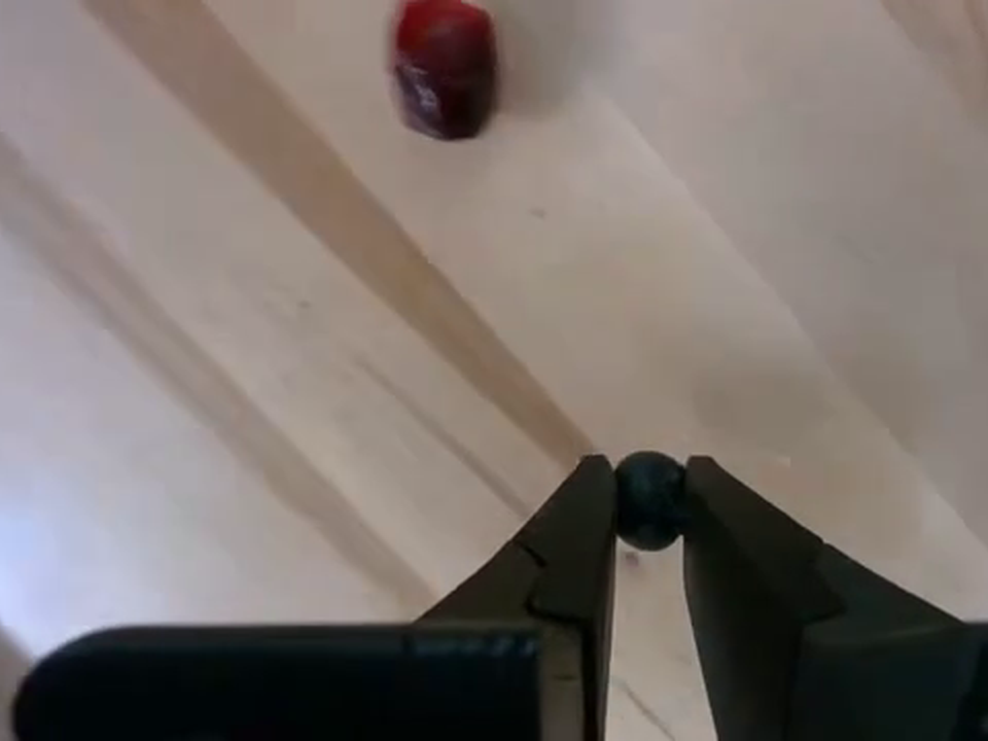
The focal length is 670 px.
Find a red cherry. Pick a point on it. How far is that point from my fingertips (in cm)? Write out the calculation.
Where the fingertips would meet: pixel (659, 493), depth ≈ 11.0 cm
Red cherry: pixel (443, 60), depth ≈ 10.3 cm
Ahead = object depth - fingertip depth = 10.3 - 11.0 = -0.7 cm
Right of the fingertips ≈ -3.4 cm
Down from the fingertips ≈ -6.8 cm
Straight-line distance = √(ahead² + right² + down²) = √((-0.7)² + (-3.4)² + (-6.8)²) = 7.6 cm
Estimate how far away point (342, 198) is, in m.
0.12
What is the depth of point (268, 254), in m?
0.12
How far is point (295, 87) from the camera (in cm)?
12.0
